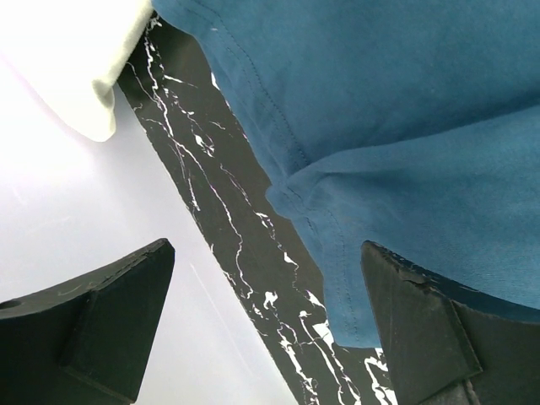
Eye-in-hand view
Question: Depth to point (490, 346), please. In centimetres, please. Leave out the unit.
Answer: 6.3

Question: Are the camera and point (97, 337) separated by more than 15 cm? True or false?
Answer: false

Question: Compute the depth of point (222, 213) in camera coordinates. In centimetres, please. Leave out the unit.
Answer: 25.1

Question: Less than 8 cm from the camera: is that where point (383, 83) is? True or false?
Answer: false

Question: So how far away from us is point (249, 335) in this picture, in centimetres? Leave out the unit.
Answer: 29.8

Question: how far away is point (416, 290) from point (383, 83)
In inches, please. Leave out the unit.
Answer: 3.8

